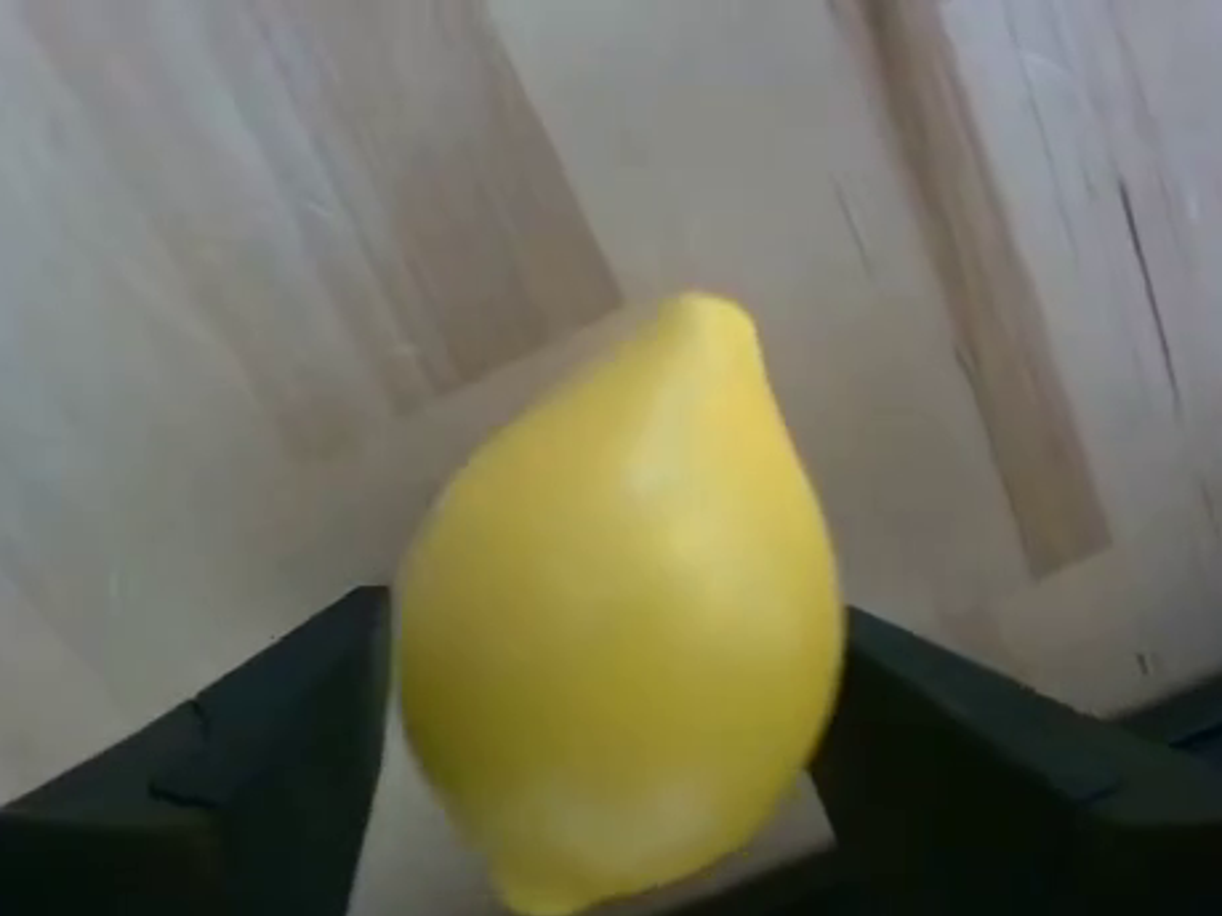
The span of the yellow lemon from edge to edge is 4.5 centimeters.
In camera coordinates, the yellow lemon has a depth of 7.6 centimeters.
